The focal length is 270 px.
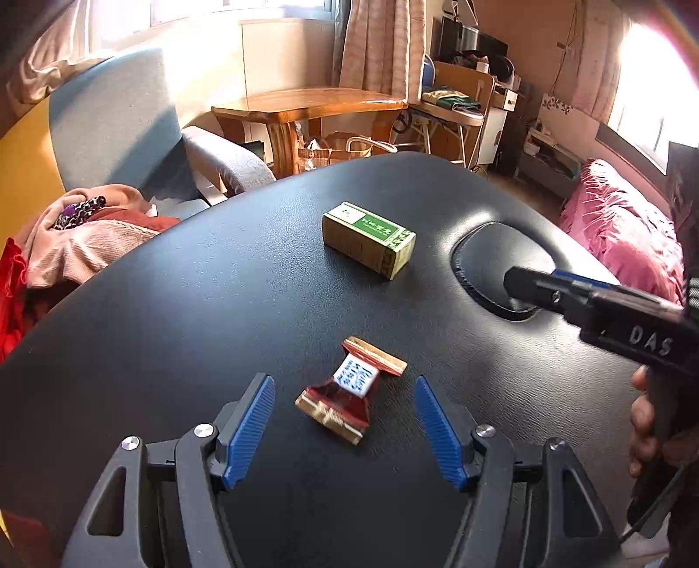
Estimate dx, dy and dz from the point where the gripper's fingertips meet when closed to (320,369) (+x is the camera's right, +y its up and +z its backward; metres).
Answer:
(-0.014, -0.006, -0.034)

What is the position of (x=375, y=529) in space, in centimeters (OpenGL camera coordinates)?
(1.7, -11.9, -10.5)

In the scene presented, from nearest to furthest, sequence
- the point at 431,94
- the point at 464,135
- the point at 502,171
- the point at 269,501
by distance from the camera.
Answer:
1. the point at 269,501
2. the point at 431,94
3. the point at 464,135
4. the point at 502,171

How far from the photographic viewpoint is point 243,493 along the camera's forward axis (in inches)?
4.48

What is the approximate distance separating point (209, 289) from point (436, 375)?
18.4 centimetres

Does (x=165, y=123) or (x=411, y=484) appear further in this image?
(x=165, y=123)

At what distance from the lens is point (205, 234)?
243mm

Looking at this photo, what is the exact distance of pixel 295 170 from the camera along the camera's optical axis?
690 millimetres

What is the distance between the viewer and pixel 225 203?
280 millimetres

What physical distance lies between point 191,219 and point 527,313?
0.36 m

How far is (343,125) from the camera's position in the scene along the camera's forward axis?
46.07 inches

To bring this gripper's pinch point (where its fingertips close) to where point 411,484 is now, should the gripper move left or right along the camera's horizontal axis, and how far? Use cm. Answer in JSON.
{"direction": "right", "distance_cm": 3.8}

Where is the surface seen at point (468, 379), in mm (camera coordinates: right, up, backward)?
(85, -50, -162)

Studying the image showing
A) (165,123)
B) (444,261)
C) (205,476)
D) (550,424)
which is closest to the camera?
(205,476)

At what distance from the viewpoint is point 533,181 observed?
164.8 cm

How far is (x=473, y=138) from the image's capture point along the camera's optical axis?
1330 millimetres

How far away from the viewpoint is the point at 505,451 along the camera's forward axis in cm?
6.2

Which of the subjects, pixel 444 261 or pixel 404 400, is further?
pixel 444 261

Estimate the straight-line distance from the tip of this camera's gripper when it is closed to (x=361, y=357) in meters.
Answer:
0.02

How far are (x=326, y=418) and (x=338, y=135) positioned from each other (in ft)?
3.22

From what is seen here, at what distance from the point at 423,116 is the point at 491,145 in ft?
2.43

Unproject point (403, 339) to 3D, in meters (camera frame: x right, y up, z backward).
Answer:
(0.041, -0.024, -0.181)

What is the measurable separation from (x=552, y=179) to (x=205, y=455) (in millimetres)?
2481

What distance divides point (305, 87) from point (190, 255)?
1.15 m

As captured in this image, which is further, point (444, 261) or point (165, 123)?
point (165, 123)

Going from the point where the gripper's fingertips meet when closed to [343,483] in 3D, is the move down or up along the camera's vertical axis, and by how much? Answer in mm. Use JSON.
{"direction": "down", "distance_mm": 61}

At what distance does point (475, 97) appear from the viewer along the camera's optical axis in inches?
45.48
